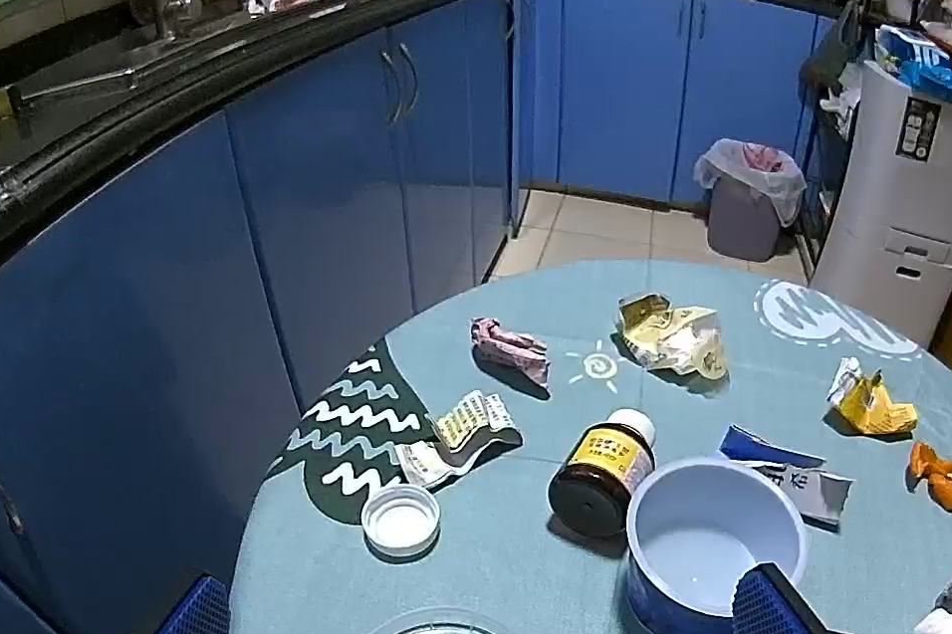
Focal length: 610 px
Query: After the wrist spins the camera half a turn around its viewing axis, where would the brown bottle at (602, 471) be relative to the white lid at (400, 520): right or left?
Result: left
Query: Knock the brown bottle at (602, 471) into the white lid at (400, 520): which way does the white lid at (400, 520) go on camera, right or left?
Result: left
